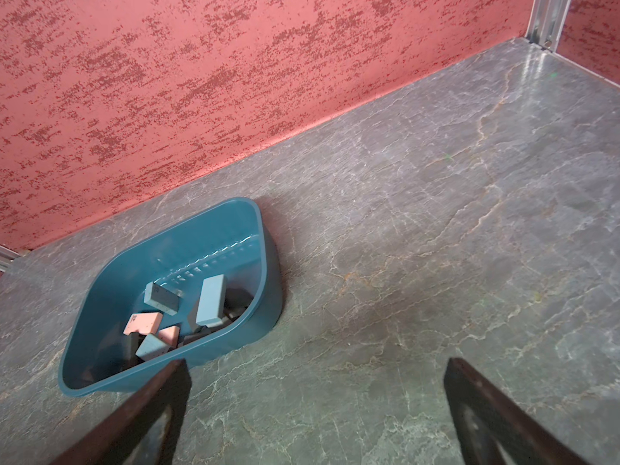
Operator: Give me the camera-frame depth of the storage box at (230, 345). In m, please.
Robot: Close to 0.26 m.
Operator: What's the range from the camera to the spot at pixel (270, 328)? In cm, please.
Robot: Approximately 28 cm.
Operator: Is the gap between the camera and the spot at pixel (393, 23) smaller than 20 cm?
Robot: no
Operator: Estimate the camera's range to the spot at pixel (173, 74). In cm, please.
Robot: I'd estimate 41 cm.
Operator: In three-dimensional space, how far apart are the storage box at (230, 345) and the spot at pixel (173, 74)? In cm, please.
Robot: About 39 cm, straight-line.
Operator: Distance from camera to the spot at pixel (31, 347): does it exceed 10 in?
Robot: yes
